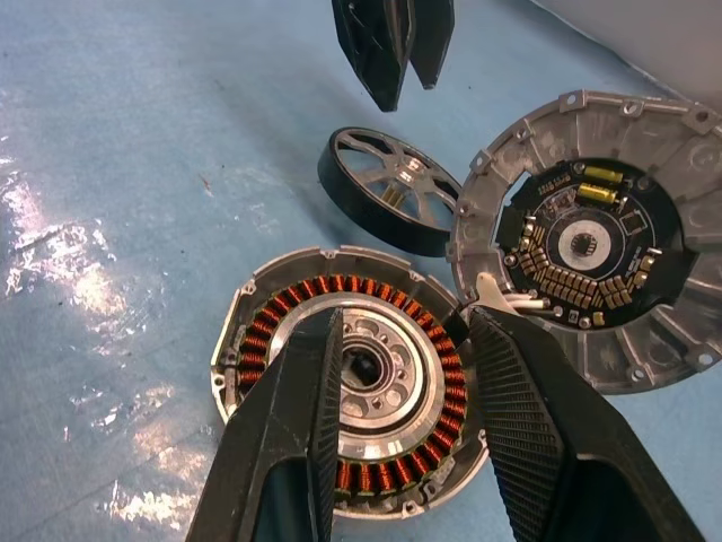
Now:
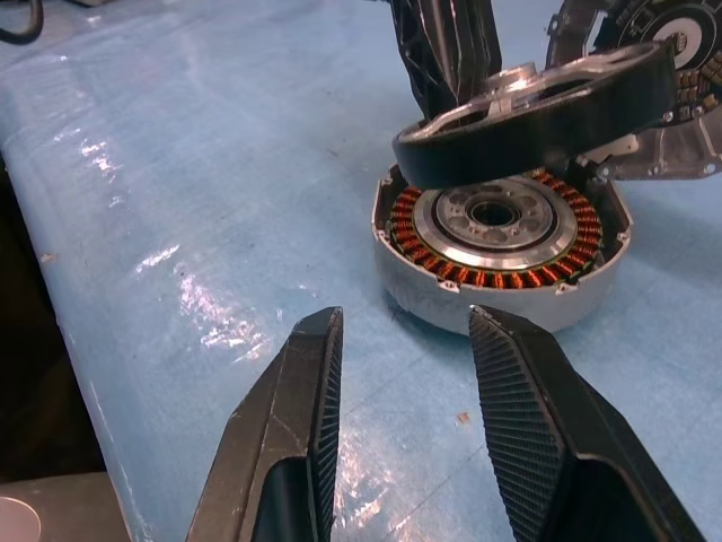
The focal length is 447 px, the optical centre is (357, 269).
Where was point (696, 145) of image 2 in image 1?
[574, 355]
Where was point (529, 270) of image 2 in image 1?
[381, 462]
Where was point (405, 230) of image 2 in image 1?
[254, 372]
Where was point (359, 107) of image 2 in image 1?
[252, 123]
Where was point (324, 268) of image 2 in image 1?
[149, 364]
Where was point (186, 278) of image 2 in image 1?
out of view
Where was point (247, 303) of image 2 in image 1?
[28, 403]
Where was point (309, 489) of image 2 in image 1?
on the gripper
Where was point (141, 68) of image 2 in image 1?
out of view
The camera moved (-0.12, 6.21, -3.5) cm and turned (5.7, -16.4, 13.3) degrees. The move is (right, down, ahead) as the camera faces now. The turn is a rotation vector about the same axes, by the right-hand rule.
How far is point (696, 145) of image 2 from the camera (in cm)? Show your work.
Same point in image 1: (574, 355)
Lens distortion: small
Corrected for the turn = (574, 355) rotated by (-5.7, 16.4, -13.3) degrees = (796, 344)
Parallax in y = 344 - 145 = 199 px
Pixels from centre = 344 - 269 = 75 px
Depth = (focal length * move down - pixels from centre * move ahead) / parallax = (447 * 6.21 - 75 * (-3.5)) / 199 = (2775.87 - (-262.5)) / 199 = 3038.37 / 199 = 15.3 cm
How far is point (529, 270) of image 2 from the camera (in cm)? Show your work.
Same point in image 1: (381, 462)
Lens distortion: small
Corrected for the turn = (381, 462) rotated by (-5.7, 16.4, -13.3) degrees = (576, 506)
Parallax in y = 506 - 270 = 236 px
Pixels from centre = 506 - 269 = 237 px
Depth = (focal length * move down - pixels from centre * move ahead) / parallax = (447 * 6.21 - 237 * (-3.5)) / 236 = (2775.87 - (-829.5)) / 236 = 3605.37 / 236 = 15.3 cm
